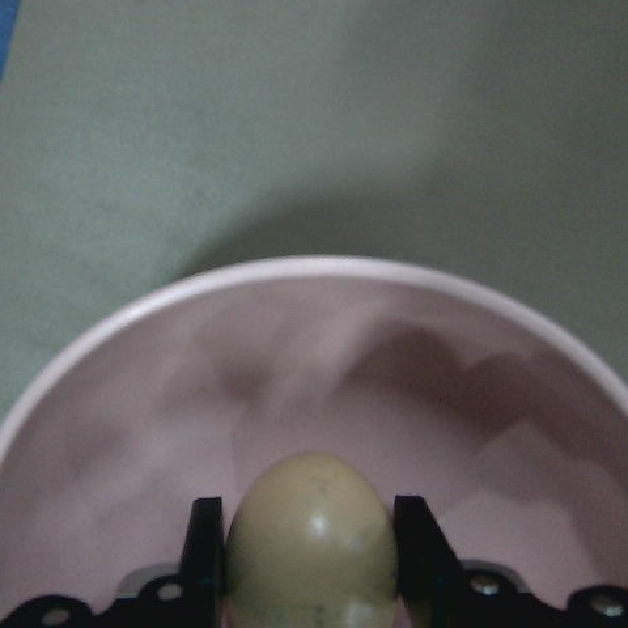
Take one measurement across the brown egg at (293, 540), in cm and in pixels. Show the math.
True size ≈ 3.9 cm
Edge pixels: (228, 540), (394, 540)
Size in pixels = 394 - 228 = 166 px
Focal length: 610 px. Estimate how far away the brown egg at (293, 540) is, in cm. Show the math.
Depth = focal length · true size / size in pixels = 610 · 3.9 / 166 = 14.3 cm
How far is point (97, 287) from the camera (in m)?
0.155
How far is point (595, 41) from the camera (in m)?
0.134
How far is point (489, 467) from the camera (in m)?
0.149
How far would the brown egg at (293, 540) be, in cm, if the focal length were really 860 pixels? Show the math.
Depth = focal length · true size / size in pixels = 860 · 3.9 / 166 = 20.2 cm
